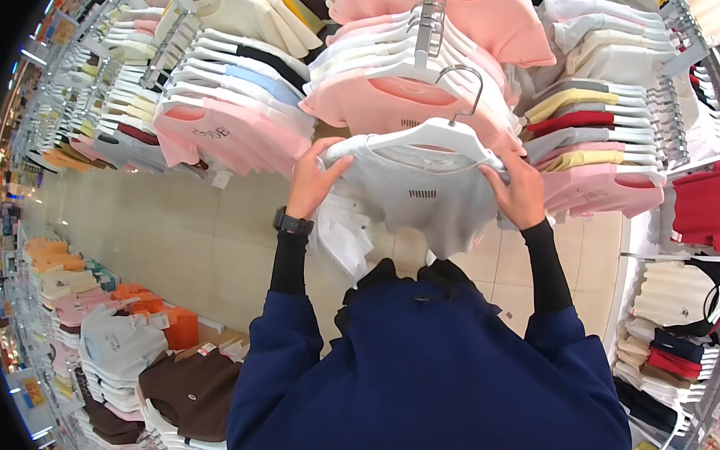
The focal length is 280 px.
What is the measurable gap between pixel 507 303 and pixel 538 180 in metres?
1.36

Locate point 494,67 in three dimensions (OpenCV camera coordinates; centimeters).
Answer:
(27.2, -34.4, 46.6)

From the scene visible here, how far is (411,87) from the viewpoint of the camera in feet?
1.58

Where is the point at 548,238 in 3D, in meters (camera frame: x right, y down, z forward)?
(0.275, 0.019, 0.335)

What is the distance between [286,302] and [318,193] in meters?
0.17

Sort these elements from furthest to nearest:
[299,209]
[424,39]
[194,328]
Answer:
[194,328]
[299,209]
[424,39]

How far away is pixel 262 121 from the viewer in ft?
1.87

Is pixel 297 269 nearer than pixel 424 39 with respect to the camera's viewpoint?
No

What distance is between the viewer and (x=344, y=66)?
49.2 centimetres

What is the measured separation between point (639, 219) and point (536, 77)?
1509mm

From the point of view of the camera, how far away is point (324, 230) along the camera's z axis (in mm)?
467

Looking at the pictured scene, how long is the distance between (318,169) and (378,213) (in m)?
0.38

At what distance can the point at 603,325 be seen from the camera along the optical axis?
1263 mm

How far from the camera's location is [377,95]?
20.47 inches

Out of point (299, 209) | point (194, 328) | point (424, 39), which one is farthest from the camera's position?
point (194, 328)

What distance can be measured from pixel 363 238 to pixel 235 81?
0.52 metres

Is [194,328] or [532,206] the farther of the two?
[194,328]

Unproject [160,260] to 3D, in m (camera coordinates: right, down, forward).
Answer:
(-1.605, 0.255, 1.735)

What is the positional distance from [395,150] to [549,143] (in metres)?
0.37

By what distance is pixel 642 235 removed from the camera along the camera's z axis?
3.678ft

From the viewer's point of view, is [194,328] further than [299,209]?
Yes

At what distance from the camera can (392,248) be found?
4.944 ft

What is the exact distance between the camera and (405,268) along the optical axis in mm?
1539
